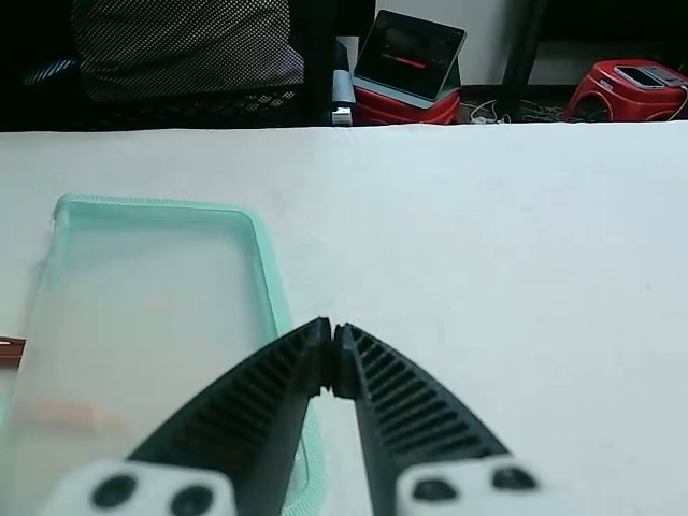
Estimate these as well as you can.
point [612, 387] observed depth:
27.0cm
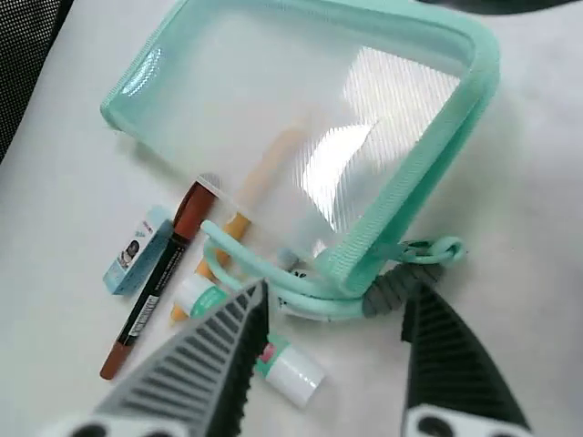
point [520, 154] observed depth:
17.4cm
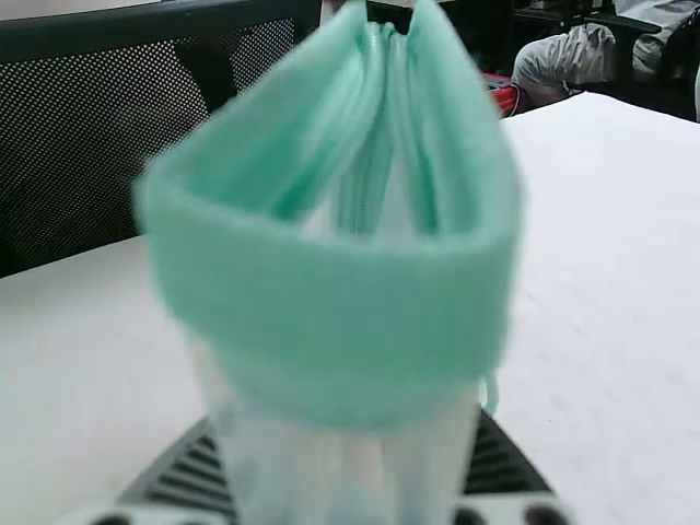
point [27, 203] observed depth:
56.7cm
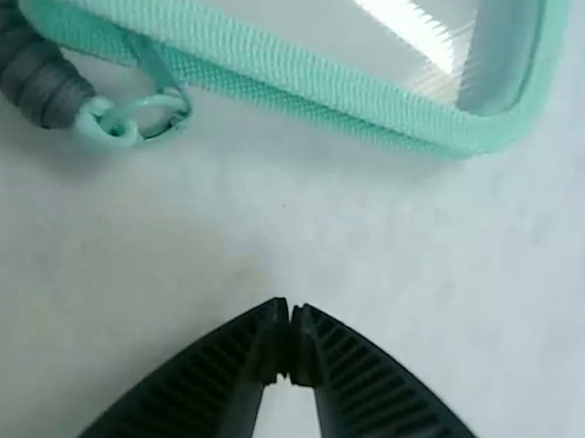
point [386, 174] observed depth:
15.7cm
